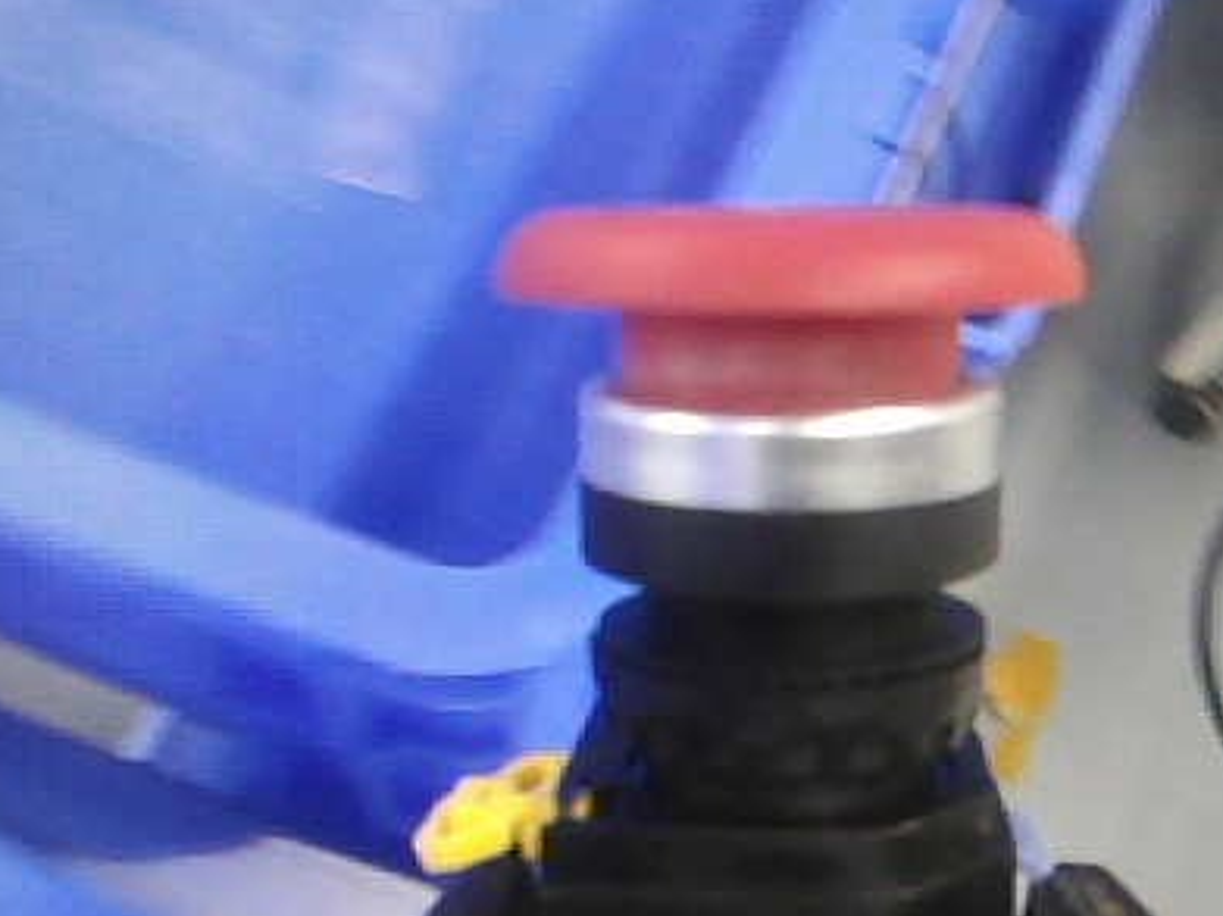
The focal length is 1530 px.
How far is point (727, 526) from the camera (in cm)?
9.7
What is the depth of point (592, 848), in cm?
10.4
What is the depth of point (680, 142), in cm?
43.5
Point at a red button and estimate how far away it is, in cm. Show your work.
Location: (761, 307)
Endpoints: (791, 211), (791, 411)
Span in pixels = 411 - 211 = 200 px
Real span ≈ 1.2 cm
Distance from the camera = focal length × real span / span in pixels = 1530 × 1.2 / 200 = 9.2 cm
